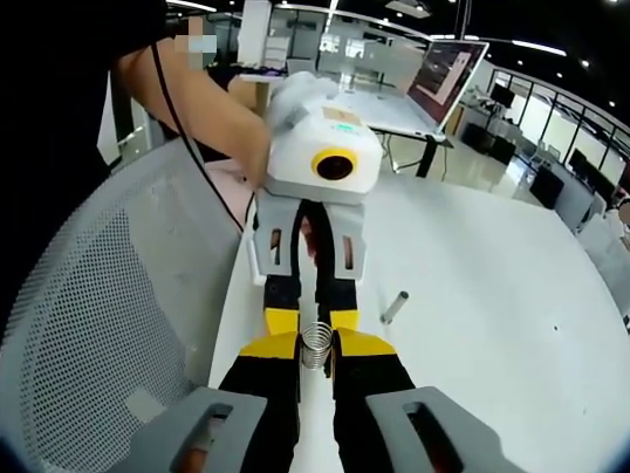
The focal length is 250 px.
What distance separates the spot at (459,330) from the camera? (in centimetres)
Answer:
It's roughly 29.0cm from the lens.
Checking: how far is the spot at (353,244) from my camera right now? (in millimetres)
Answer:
Maybe 182mm.
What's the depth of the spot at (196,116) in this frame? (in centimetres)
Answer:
About 21.7cm.
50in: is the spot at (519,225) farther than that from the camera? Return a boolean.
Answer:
false
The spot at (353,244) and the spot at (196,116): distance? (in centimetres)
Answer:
approx 20.4cm
